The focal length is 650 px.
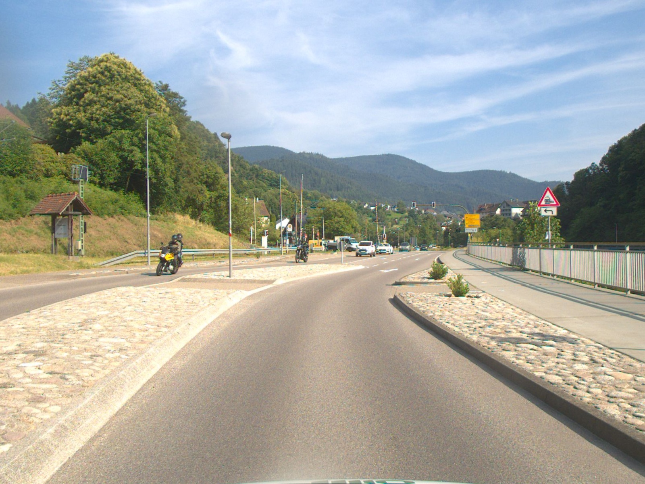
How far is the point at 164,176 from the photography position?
70.3 m

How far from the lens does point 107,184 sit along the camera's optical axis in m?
66.0

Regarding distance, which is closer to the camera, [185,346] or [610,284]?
[185,346]

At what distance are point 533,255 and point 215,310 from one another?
17.2 meters

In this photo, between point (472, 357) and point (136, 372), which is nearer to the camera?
point (136, 372)

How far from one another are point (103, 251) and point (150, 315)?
45066 millimetres

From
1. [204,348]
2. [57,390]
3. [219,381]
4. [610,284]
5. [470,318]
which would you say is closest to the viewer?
[57,390]

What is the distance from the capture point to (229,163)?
80.7 feet

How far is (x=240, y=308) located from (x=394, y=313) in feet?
12.5

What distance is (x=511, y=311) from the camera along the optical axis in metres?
13.7

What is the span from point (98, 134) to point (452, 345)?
234 ft

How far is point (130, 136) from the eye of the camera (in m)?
71.4

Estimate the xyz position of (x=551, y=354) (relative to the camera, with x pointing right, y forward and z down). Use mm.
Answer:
(2789, 7911, 1307)

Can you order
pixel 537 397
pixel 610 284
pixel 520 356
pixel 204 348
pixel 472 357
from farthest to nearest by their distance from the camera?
pixel 610 284, pixel 204 348, pixel 472 357, pixel 520 356, pixel 537 397

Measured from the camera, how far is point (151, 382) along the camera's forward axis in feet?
22.2

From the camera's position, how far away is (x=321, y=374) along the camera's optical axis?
7.36 meters

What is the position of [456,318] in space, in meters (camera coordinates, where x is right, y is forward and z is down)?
(2.47, 12.04, 1.34)

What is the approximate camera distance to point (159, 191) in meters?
71.8

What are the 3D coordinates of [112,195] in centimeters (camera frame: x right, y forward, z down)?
(-2259, 7020, -472)

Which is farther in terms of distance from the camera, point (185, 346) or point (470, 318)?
point (470, 318)

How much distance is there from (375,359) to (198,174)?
71403mm

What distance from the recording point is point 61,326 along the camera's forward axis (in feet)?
32.4

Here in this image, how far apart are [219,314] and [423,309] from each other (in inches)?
174
